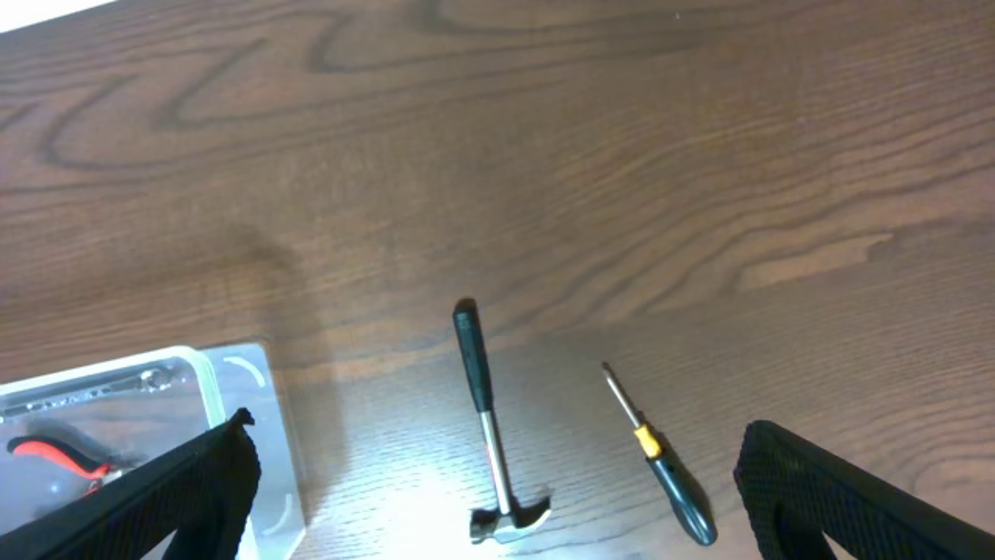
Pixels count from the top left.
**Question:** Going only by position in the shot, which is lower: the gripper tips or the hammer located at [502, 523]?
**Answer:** The hammer located at [502, 523].

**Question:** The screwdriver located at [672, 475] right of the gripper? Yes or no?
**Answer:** Yes.

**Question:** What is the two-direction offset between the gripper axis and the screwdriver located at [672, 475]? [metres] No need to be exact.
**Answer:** 0.13 metres right / 0.22 metres down.

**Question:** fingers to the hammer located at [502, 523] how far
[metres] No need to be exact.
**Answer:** 0.34 metres.

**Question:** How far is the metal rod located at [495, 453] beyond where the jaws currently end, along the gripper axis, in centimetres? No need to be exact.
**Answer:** 23 centimetres.

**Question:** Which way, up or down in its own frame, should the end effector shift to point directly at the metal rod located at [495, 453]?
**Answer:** Down.

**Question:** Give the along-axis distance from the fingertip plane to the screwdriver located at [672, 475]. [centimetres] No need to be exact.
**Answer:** 21 centimetres.

